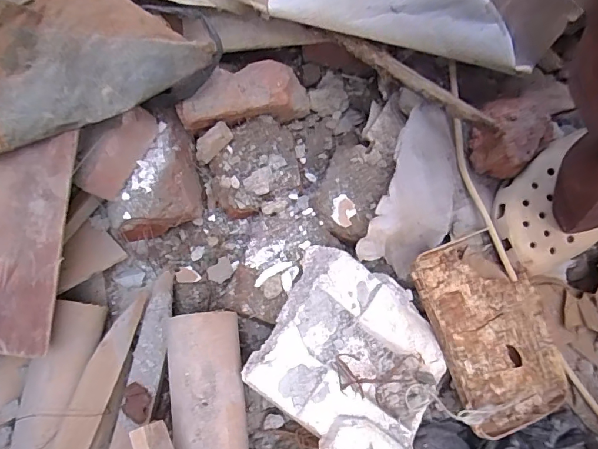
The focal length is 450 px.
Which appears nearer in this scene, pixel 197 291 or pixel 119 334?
pixel 119 334

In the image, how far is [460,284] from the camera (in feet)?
1.514

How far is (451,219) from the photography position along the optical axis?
0.513m

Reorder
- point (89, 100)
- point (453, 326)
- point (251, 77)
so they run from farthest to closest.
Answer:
point (251, 77) > point (453, 326) > point (89, 100)

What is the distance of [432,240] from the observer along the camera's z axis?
0.509m

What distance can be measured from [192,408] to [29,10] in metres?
0.350

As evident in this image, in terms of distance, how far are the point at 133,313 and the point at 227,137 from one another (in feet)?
0.678

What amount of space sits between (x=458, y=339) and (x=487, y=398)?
63 millimetres

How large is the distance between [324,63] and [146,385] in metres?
0.418

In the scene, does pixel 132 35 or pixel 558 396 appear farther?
pixel 558 396

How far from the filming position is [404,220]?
19.15 inches

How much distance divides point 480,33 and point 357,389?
365 mm

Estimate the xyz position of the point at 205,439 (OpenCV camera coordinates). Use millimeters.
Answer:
(-84, 193, 381)

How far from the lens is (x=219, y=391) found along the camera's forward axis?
39.8 cm

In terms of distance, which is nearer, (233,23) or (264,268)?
(264,268)

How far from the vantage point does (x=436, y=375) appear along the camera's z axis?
0.430 metres

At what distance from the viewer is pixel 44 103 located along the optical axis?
38.2 cm

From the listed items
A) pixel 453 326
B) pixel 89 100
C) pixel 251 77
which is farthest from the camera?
pixel 251 77

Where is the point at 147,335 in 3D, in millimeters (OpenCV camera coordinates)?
(-158, 116, 456)

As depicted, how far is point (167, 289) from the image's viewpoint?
487mm

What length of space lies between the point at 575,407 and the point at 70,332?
20.84 inches

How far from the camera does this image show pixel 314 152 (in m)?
0.556

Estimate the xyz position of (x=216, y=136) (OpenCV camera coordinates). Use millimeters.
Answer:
(-86, -88, 485)
